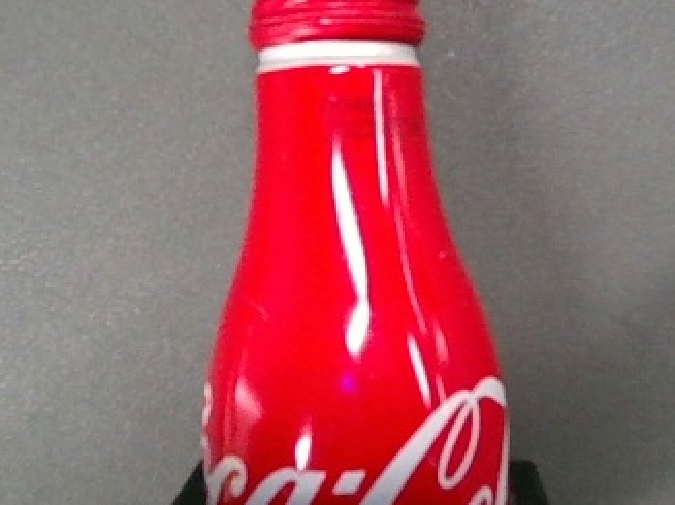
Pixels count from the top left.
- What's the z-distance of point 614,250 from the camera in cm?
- 15.3 cm
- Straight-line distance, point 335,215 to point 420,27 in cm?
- 3.3 cm
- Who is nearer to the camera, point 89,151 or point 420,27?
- point 420,27
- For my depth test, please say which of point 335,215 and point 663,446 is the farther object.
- point 663,446
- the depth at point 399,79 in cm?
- 11.9 cm
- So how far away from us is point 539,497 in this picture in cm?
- 12.9 cm
